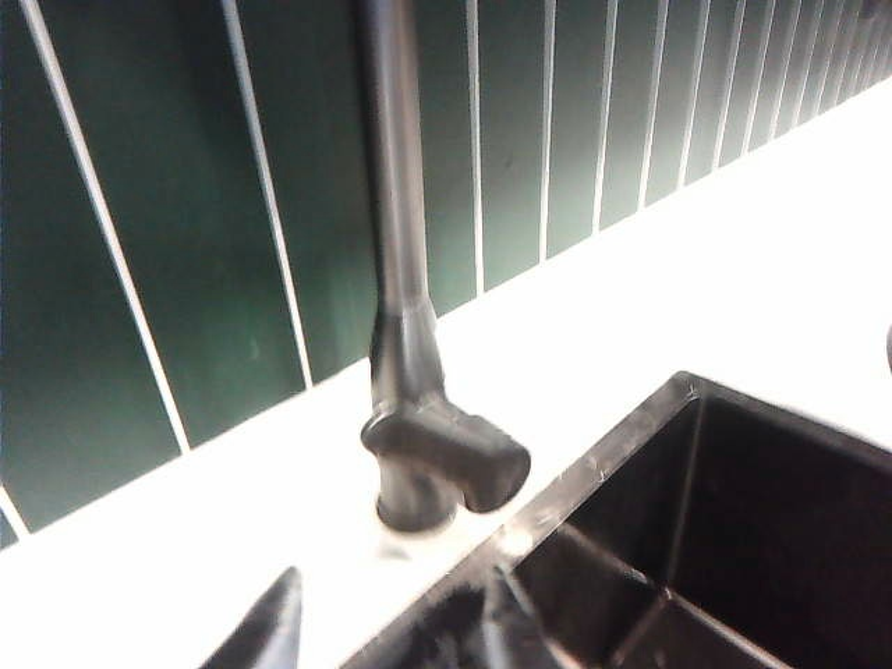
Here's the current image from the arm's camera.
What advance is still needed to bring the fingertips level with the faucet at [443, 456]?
Roughly 0.135 m ahead of the tips.

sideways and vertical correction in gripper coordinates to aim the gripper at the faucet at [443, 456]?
Shift 0.002 m to the right and 0.087 m down.

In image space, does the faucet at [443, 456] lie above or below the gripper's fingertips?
The faucet at [443, 456] appears above the gripper's fingertips in the image.

